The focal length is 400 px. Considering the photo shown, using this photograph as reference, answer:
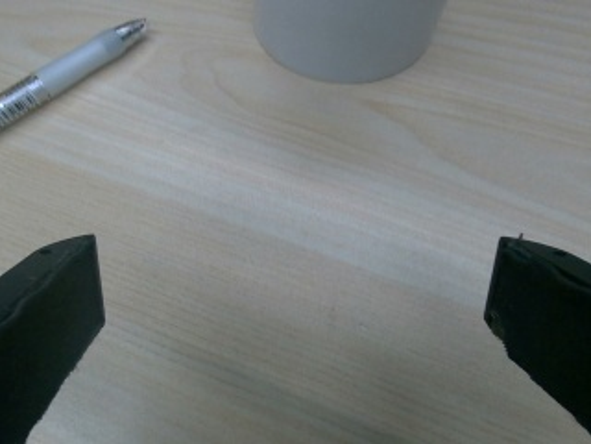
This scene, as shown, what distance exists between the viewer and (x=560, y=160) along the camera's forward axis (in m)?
0.162

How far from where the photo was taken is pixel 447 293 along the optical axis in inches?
5.41

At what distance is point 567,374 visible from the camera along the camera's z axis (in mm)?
76

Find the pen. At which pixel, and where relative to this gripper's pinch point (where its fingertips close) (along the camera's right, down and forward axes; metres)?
(6, 98), offset (-0.116, -0.059, 0.040)

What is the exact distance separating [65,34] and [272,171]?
0.126 metres

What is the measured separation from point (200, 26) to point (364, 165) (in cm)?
10.5

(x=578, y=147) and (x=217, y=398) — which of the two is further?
(x=578, y=147)

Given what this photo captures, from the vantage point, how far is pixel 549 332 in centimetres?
7.8

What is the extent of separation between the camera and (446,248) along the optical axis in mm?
144

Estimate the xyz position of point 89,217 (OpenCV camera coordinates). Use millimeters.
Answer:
(-76, -2, 142)

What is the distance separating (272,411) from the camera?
0.390 ft

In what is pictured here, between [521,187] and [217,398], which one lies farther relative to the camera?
[521,187]

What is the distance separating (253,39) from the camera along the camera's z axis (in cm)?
18.3

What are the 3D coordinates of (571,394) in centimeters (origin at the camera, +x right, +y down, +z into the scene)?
(4.9, 3.1, 7.5)

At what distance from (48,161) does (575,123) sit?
210 mm

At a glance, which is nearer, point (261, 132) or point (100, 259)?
point (100, 259)

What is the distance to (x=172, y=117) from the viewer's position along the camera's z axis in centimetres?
16.2

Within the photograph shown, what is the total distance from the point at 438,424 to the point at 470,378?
0.017 m
